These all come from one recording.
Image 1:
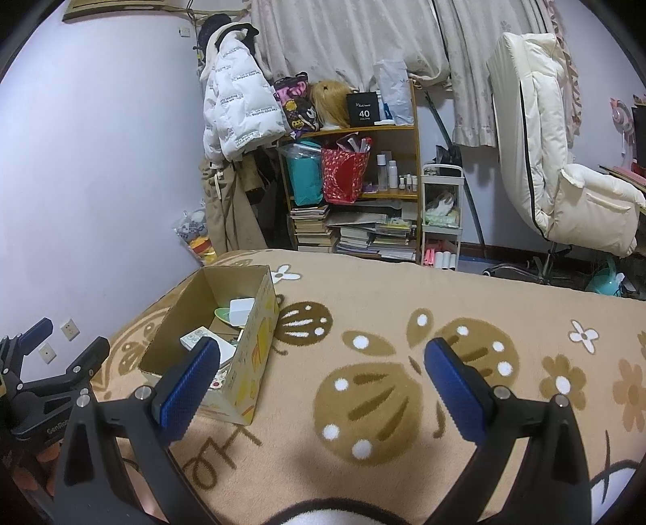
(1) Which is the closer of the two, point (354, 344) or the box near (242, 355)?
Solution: box near (242, 355)
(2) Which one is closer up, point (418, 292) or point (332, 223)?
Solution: point (418, 292)
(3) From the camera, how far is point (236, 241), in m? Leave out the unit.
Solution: 1.345
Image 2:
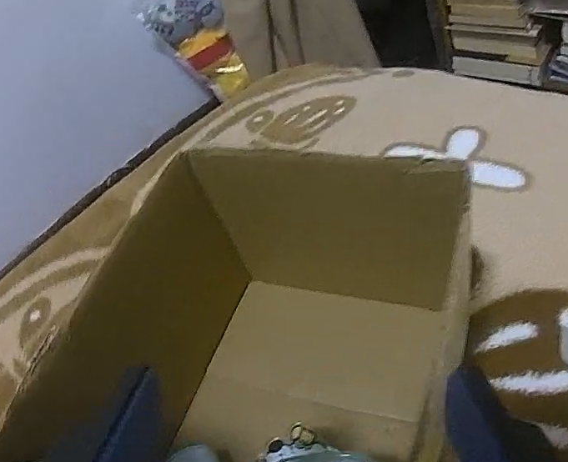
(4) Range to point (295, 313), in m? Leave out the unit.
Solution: 0.297
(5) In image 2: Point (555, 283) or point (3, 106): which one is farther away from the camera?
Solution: point (3, 106)
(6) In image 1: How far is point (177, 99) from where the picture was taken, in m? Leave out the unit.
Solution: 1.069
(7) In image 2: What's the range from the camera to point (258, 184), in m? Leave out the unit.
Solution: 0.251
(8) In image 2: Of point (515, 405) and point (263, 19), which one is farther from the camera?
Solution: point (263, 19)
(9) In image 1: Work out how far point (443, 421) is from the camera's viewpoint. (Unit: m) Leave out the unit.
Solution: 0.248
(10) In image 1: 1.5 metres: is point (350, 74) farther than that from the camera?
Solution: Nope
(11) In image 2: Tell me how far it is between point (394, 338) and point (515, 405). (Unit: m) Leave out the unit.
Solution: 0.076
